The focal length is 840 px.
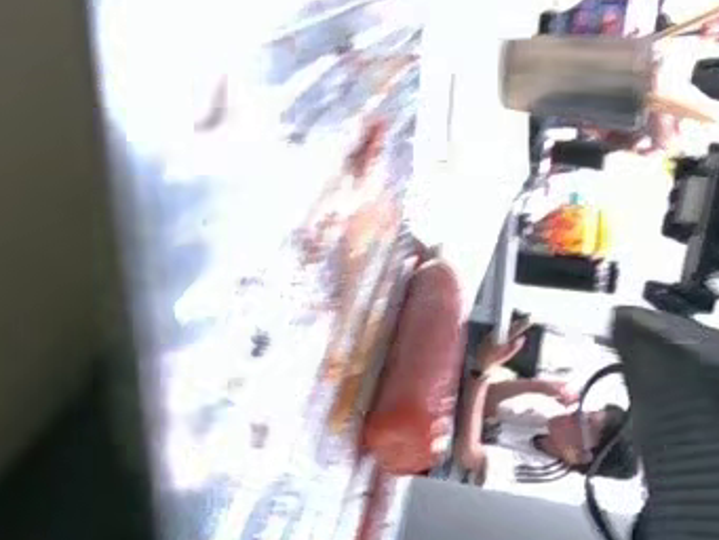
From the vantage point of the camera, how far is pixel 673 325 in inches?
3.80

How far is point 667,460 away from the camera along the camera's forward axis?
0.292ft

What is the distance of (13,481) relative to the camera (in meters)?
0.067

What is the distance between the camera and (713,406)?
7.7cm
